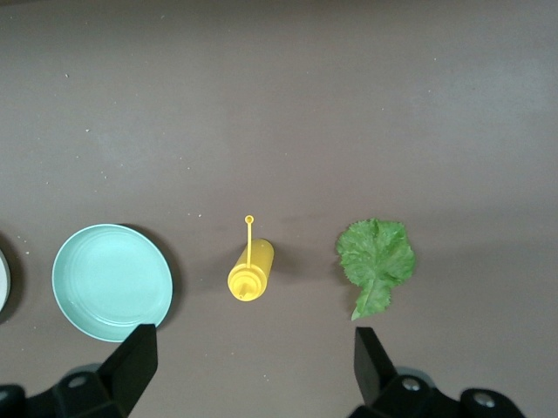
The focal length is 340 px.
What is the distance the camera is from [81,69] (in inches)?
20.49

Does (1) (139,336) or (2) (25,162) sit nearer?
(1) (139,336)

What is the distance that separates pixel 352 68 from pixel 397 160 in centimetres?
15.4

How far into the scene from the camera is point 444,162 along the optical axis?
513 millimetres

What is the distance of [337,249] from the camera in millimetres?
537

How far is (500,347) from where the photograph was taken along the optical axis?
21.54 inches

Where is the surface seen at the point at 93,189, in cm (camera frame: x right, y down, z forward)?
(-30.5, -3.4, 54.5)

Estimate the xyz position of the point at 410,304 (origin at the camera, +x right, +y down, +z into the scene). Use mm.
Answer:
(209, 153, 546)

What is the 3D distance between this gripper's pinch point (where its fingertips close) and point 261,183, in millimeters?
382

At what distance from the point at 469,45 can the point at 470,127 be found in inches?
4.65

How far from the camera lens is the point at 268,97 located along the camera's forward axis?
0.513 meters

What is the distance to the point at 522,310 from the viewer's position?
537 mm

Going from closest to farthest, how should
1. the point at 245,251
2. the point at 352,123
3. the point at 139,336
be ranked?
the point at 139,336 → the point at 245,251 → the point at 352,123

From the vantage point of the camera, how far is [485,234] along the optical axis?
52.5cm

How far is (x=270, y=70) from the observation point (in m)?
0.508

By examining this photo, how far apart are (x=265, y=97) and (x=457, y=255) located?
0.390 metres

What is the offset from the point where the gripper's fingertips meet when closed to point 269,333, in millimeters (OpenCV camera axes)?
(-8, 146, 400)

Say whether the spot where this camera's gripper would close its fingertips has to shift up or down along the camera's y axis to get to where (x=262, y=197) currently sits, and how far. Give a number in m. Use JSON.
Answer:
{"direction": "up", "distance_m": 0.081}

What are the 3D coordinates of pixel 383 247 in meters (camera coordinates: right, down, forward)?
(0.160, 0.059, 0.529)

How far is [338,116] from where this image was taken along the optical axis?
20.14 inches

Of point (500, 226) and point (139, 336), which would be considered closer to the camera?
point (139, 336)

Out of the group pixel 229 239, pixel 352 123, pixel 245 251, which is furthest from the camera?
pixel 229 239

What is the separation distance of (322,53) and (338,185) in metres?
0.198

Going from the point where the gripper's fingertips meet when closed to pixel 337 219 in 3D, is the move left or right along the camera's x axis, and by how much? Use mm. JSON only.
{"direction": "right", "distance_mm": 100}

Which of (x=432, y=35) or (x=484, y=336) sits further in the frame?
(x=484, y=336)

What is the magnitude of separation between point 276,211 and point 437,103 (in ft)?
0.958

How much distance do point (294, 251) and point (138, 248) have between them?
25.4 cm
